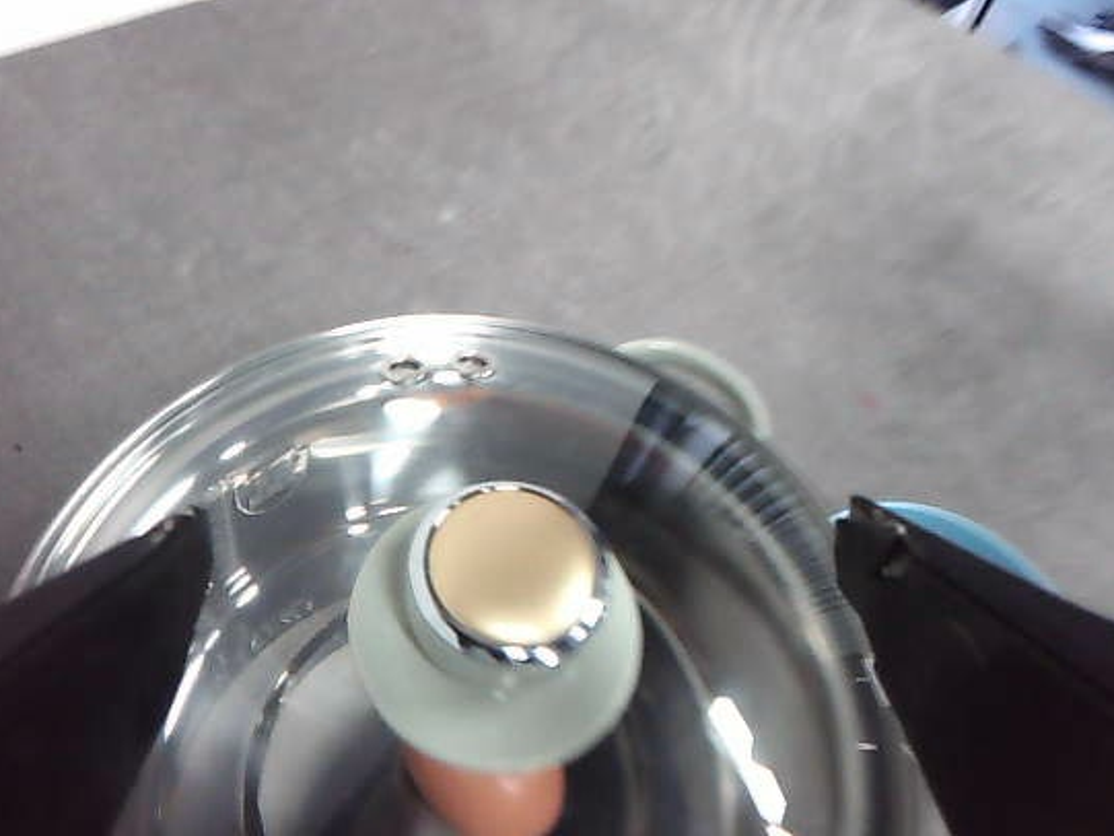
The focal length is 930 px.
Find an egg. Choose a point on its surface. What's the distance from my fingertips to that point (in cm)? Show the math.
Where the fingertips would meet: pixel (535, 568), depth ~ 12.3 cm
Egg: pixel (478, 804), depth ~ 28.7 cm
Ahead = object depth - fingertip depth = 28.7 - 12.3 = 16.4 cm
Right of the fingertips ~ -1.6 cm
Down from the fingertips ~ 11.1 cm
Distance = sqrt(ahead**2 + right**2 + down**2) = sqrt(16.4**2 + (-1.6)**2 + 11.1**2) = 19.9 cm
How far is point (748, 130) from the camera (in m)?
0.67
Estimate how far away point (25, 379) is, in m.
0.45
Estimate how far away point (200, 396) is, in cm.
29.1
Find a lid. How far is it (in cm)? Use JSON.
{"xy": [328, 443], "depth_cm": 30.9}
